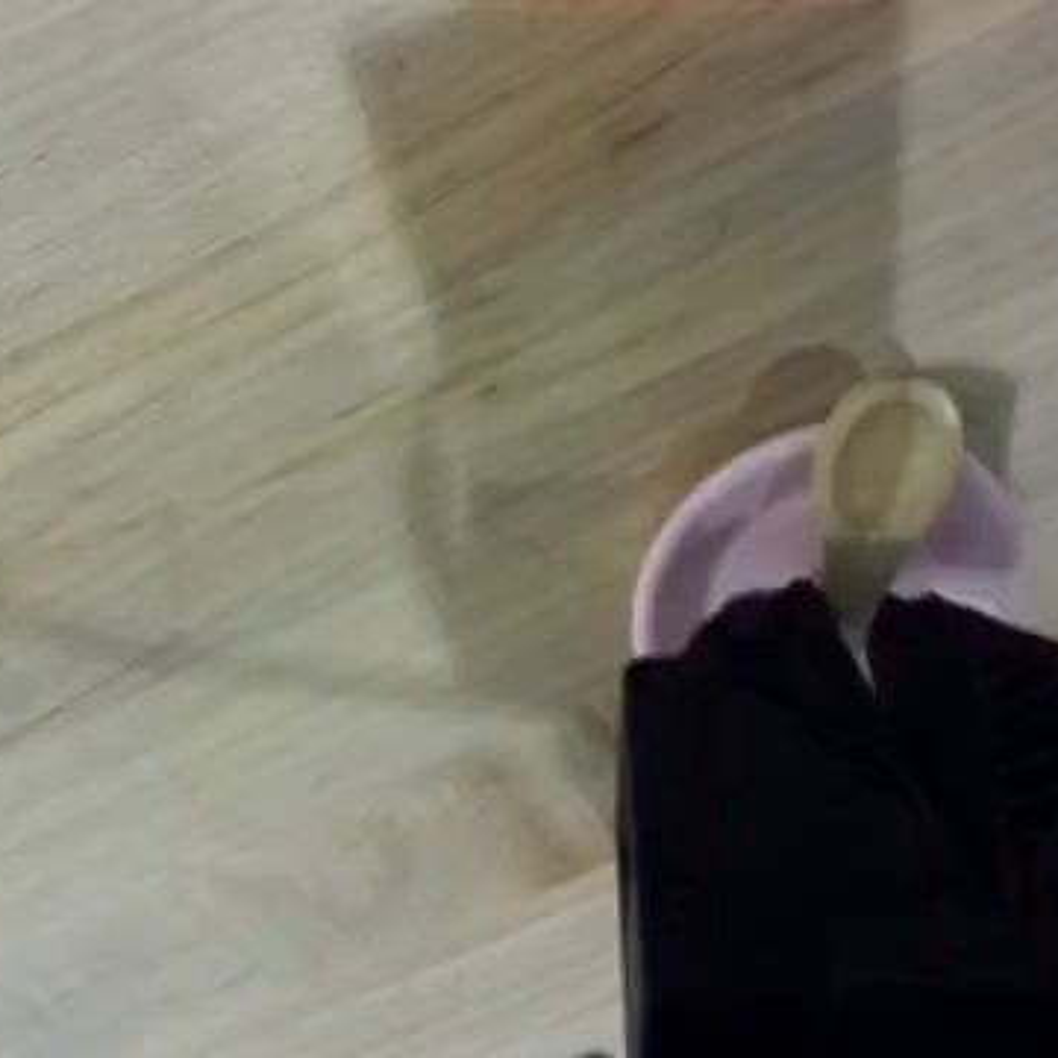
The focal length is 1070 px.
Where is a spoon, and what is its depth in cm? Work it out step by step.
Location: (886, 471)
Endpoints: (818, 504), (947, 504)
Apparent size = 947 - 818 = 129 px
True size ~ 2.4 cm
Depth = focal length * true size / apparent size = 1070 * 2.4 / 129 = 19.9 cm
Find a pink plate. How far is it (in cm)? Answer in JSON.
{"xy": [736, 545], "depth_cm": 20.9}
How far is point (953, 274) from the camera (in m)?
0.20
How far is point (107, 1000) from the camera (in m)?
0.24
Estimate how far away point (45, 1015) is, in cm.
24.4
